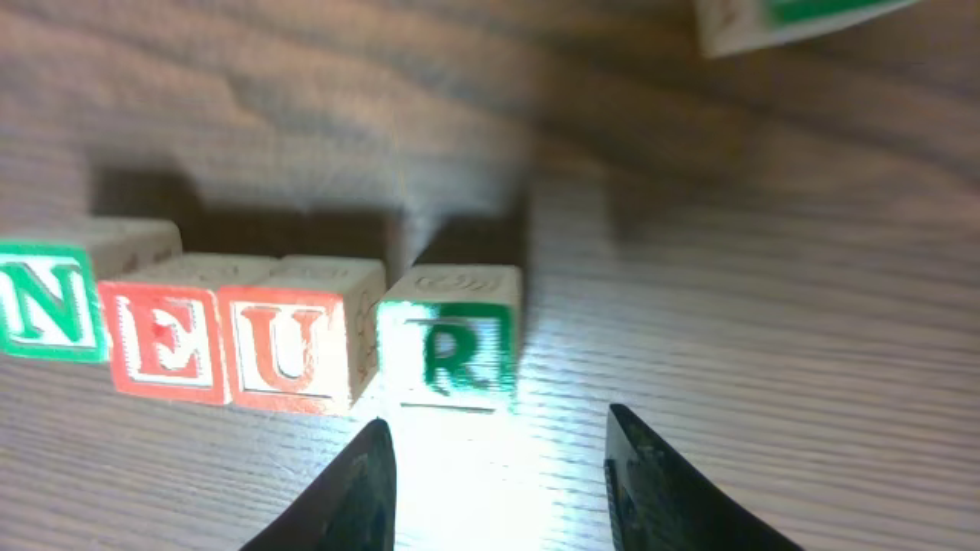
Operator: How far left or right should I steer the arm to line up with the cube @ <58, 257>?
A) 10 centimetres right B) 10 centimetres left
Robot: B
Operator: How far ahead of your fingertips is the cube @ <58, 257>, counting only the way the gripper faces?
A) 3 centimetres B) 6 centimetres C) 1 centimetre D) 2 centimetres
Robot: A
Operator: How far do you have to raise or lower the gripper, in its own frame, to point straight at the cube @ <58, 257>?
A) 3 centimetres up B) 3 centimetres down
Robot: A
